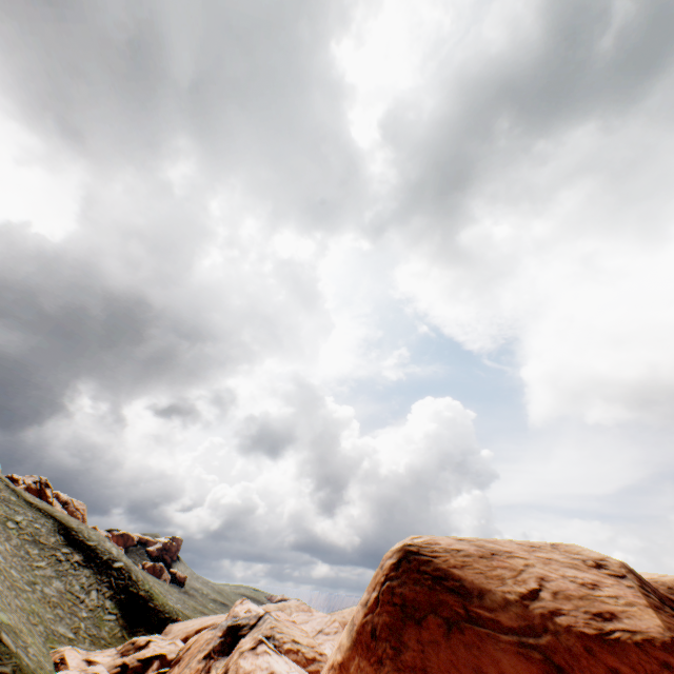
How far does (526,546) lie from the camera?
562 inches

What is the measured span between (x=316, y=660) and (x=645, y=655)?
16089 mm

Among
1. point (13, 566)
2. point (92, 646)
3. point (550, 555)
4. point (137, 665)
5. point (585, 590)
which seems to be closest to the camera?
point (585, 590)

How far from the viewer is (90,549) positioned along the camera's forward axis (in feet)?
137

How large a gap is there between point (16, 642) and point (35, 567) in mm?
17811

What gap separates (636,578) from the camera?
1205 centimetres

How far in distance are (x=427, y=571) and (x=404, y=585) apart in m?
0.82

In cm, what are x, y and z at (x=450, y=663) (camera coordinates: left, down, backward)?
(-296, 854, -880)

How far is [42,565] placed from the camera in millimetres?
35688

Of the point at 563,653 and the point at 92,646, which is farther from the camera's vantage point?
the point at 92,646

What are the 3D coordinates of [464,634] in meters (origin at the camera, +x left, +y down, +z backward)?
(-3.45, 8.01, -9.08)

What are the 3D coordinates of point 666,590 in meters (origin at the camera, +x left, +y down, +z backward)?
(-14.38, 11.07, -14.73)

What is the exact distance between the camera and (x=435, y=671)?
886 cm

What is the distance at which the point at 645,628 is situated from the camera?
8.99 metres

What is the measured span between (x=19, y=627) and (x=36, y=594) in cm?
1031

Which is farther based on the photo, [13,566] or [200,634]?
[13,566]

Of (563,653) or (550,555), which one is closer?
(563,653)

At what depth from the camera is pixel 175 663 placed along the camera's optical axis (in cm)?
2138

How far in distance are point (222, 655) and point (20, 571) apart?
79.7 metres

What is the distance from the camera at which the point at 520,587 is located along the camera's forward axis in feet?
34.1

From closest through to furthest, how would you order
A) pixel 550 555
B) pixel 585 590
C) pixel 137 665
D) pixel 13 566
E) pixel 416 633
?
1. pixel 416 633
2. pixel 585 590
3. pixel 550 555
4. pixel 137 665
5. pixel 13 566

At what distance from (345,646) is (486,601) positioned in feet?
16.2

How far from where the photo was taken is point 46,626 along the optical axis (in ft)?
92.8
